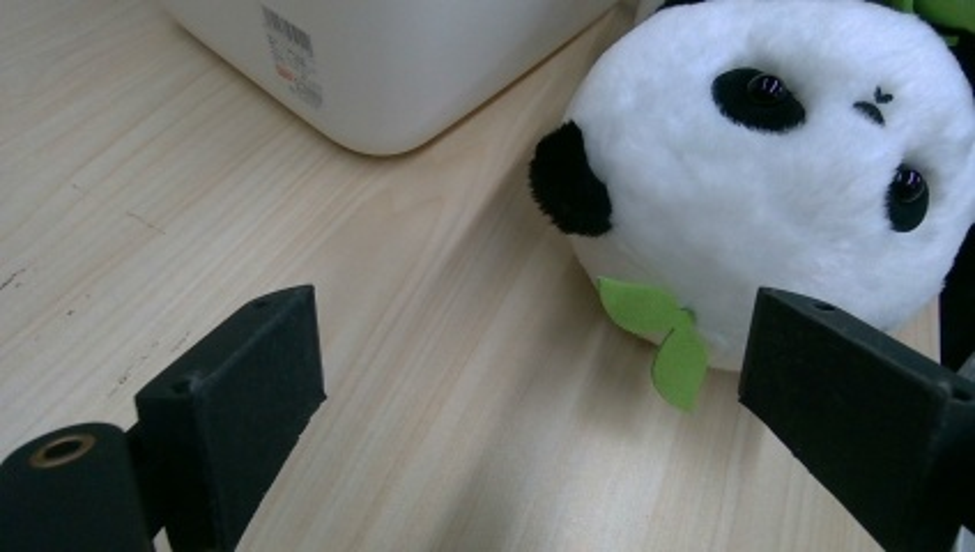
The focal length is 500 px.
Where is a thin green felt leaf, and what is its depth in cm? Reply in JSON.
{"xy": [679, 371], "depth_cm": 16.3}
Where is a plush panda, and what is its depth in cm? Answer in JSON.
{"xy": [753, 162], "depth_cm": 13.4}
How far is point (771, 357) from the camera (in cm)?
9.1
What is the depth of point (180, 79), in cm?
23.9
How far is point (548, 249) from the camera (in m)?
0.223
